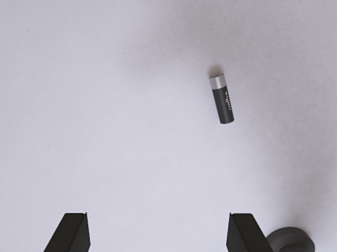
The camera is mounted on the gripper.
the battery near (221, 98) in-plane end effector correction	89 millimeters to the right / 21 millimeters up
fingertips to the battery near (221, 98) along approach axis	242 millimeters
